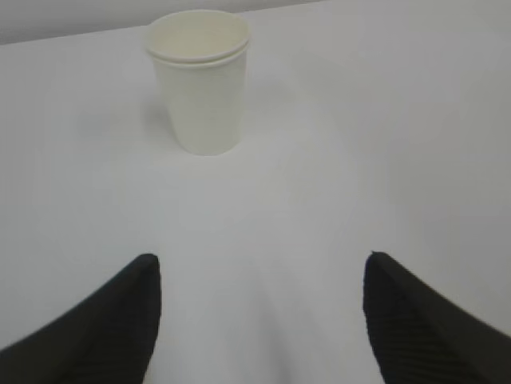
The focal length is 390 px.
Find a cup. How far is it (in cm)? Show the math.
Location: (204, 87)
Endpoints: (157, 77), (243, 86)
Size in pixels = √((243 - 157)² + (86 - 77)²) = 86 px
Real size ≈ 6.1 cm
Distance from the camera = focal length · real size / size in pixels = 390 · 6.1 / 86 = 27.7 cm
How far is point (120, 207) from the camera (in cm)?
27.2
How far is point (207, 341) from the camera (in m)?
0.205
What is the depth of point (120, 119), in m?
0.345
